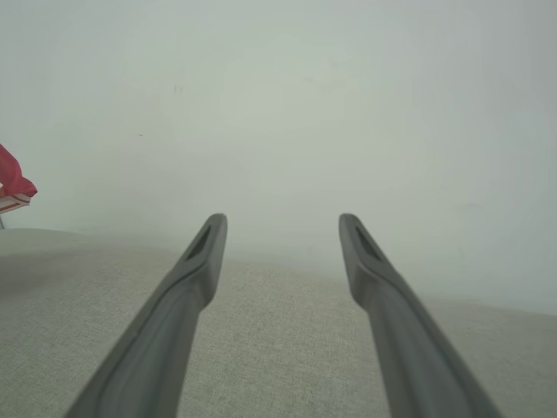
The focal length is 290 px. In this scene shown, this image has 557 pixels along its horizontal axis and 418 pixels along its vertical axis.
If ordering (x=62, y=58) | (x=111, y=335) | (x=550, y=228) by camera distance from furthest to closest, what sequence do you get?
(x=62, y=58) > (x=550, y=228) > (x=111, y=335)

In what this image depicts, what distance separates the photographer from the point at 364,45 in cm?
43.6

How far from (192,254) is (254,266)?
0.344 meters

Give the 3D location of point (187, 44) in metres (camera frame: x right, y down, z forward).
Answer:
(-0.169, -0.307, 0.518)

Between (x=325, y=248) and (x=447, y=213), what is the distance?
0.226 meters

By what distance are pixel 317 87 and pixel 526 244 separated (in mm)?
438

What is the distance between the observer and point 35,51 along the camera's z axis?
62.4 cm

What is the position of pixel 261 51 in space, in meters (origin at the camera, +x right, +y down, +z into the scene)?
(-0.029, -0.273, 0.484)

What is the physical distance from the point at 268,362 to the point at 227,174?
1.311 feet

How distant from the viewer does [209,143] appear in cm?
56.8

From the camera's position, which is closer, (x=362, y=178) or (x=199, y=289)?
(x=199, y=289)

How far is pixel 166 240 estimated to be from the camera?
26.82 inches

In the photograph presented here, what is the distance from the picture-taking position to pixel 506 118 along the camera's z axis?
41.0 cm

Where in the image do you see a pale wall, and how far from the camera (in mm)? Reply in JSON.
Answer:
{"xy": [316, 116], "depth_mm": 491}

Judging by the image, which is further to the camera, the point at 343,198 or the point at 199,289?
the point at 343,198

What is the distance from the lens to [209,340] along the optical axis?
272mm

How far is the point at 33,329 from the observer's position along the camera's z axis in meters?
0.278

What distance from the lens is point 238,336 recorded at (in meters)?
0.278
